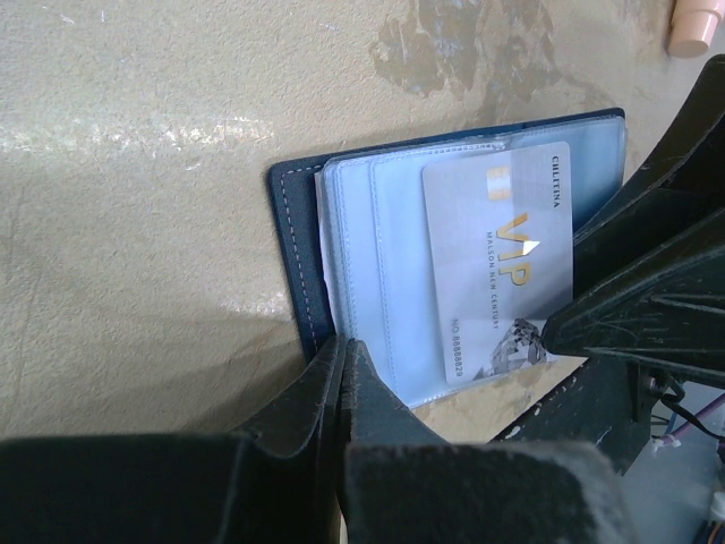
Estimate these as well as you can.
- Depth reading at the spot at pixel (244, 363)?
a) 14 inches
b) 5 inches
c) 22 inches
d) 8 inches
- b) 5 inches
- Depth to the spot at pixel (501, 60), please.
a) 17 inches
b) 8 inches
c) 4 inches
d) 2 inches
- b) 8 inches
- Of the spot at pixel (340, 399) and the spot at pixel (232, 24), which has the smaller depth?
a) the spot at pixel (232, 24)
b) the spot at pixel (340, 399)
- b) the spot at pixel (340, 399)
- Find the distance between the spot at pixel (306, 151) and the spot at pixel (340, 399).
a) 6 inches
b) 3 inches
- b) 3 inches
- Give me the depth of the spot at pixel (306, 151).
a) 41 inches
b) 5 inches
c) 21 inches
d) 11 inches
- b) 5 inches
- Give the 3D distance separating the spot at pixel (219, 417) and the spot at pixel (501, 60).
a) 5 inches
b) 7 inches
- b) 7 inches
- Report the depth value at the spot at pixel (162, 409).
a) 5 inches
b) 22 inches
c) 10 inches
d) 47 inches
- a) 5 inches
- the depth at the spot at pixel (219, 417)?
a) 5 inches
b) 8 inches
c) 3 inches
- a) 5 inches
